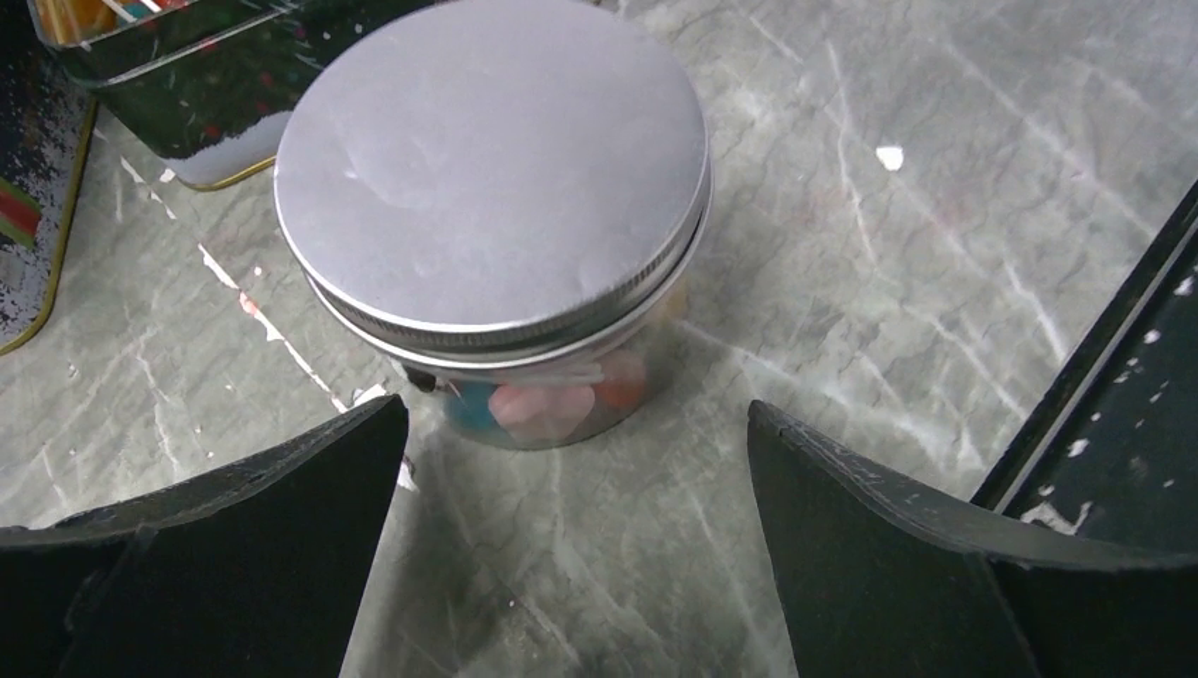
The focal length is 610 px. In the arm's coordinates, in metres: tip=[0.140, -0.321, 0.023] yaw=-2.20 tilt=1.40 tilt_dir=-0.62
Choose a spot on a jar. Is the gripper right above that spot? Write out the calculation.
Jar: pixel (492, 168)
Going straight down, the gripper lands at: (572, 414)
Offset right in the image ≈ -0.011 m
Offset up in the image ≈ 0.024 m
Image right, in the arm's axes = (cos(yaw), sin(yaw)) = (cos(-2.20), sin(-2.20)) = (-0.589, -0.808)
Image up, in the arm's axes = (-sin(yaw), cos(yaw)) = (0.808, -0.589)
Move = offset right × image right + offset up × image up = -0.011 × (-0.589, -0.808) + 0.024 × (0.808, -0.589) = (0.026, -0.005) m
Goal = tip + move = (0.140, -0.321) + (0.026, -0.005) = (0.166, -0.326) m
Distance to move = √(0.026² + (-0.005)²) = 0.026 m
Lined up (within 0.02 m)? 0.026 ≥ 0.02, so no
